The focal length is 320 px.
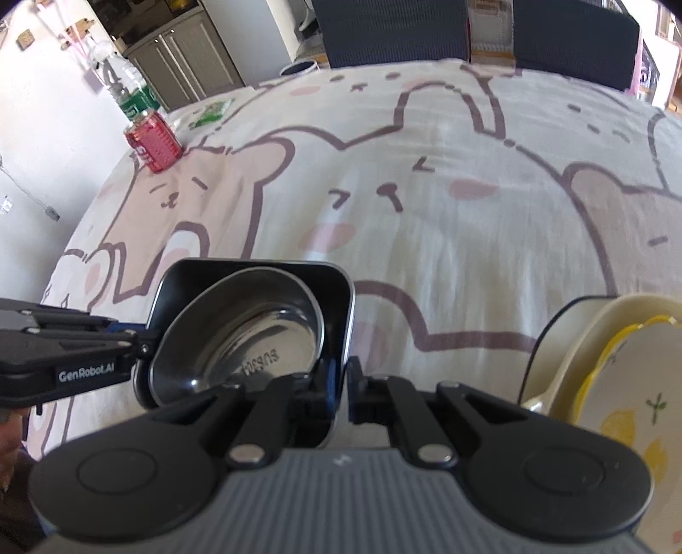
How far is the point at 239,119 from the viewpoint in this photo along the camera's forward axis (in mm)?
419

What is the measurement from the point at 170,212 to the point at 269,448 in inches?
14.92

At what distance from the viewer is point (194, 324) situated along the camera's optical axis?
18.2 centimetres

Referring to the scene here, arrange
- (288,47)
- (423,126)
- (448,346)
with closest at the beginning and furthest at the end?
(448,346) < (423,126) < (288,47)

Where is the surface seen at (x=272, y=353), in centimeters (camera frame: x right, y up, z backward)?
(-4.1, -3.8, -18.5)

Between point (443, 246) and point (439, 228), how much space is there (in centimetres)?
1.9

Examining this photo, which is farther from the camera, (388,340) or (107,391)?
(107,391)

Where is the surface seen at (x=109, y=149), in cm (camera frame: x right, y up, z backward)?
(-79.4, 47.8, -79.3)

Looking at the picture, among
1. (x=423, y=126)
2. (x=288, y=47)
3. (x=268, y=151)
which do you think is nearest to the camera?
(x=423, y=126)

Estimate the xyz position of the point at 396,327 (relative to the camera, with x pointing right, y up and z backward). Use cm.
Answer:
(3.8, -2.6, -21.7)

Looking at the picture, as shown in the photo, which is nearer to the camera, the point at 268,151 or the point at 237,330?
the point at 237,330

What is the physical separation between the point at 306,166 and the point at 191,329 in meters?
0.22

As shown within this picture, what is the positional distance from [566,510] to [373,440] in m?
0.16

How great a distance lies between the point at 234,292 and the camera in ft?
0.60

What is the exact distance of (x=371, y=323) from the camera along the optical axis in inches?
8.76

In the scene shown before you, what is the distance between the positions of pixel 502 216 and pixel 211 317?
0.23m

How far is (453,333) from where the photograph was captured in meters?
0.20

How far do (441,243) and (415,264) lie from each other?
28mm

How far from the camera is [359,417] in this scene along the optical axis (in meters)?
0.10

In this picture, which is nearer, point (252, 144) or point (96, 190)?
point (252, 144)

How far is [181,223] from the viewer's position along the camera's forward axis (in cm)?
33.3

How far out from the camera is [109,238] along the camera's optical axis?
1.233ft

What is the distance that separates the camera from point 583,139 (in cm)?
25.2
